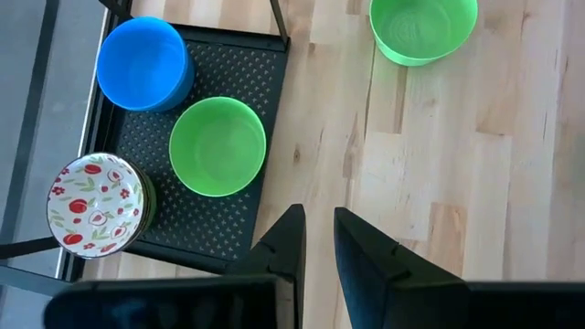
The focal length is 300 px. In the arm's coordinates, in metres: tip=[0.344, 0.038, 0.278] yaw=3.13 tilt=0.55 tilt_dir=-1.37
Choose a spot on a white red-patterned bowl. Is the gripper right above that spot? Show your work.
White red-patterned bowl: at (94, 205)
Where the gripper would land: (331, 221)
Offset right in the image ~ -0.300 m
Offset up in the image ~ 0.020 m
Image right, in the arm's axes = (cos(yaw), sin(yaw)) = (cos(3.13), sin(3.13)) = (-1.000, 0.012)
Image up, in the arm's axes = (-sin(yaw), cos(yaw)) = (-0.012, -1.000)
Move = offset right * image right + offset up * image up = -0.300 * (-1.000, 0.012) + 0.020 * (-0.012, -1.000) = (0.300, -0.024) m
Goal = tip + move = (0.344, 0.038) + (0.300, -0.024) = (0.644, 0.014) m
Length of the move = sqrt(0.300**2 + (-0.024)**2) = 0.301 m
Lined up (within 0.02 m)? 0.301 >= 0.02, so no
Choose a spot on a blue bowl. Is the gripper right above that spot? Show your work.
Blue bowl: at (142, 62)
Where the gripper would land: (331, 221)
Offset right in the image ~ -0.252 m
Offset up in the image ~ 0.214 m
Image right, in the arm's axes = (cos(yaw), sin(yaw)) = (cos(3.13), sin(3.13)) = (-1.000, 0.012)
Image up, in the arm's axes = (-sin(yaw), cos(yaw)) = (-0.012, -1.000)
Move = offset right * image right + offset up * image up = -0.252 * (-1.000, 0.012) + 0.214 * (-0.012, -1.000) = (0.249, -0.217) m
Goal = tip + move = (0.344, 0.038) + (0.249, -0.217) = (0.593, -0.179) m
Length of the move = sqrt(0.249**2 + (-0.217)**2) = 0.330 m
Lined up (within 0.02 m)? 0.330 >= 0.02, so no
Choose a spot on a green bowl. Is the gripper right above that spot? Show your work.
Green bowl: at (218, 145)
Where the gripper would land: (331, 221)
Offset right in the image ~ -0.145 m
Offset up in the image ~ 0.097 m
Image right, in the arm's axes = (cos(yaw), sin(yaw)) = (cos(3.13), sin(3.13)) = (-1.000, 0.012)
Image up, in the arm's axes = (-sin(yaw), cos(yaw)) = (-0.012, -1.000)
Move = offset right * image right + offset up * image up = -0.145 * (-1.000, 0.012) + 0.097 * (-0.012, -1.000) = (0.144, -0.099) m
Goal = tip + move = (0.344, 0.038) + (0.144, -0.099) = (0.488, -0.061) m
Length of the move = sqrt(0.144**2 + (-0.099)**2) = 0.175 m
Lined up (within 0.02 m)? 0.175 >= 0.02, so no
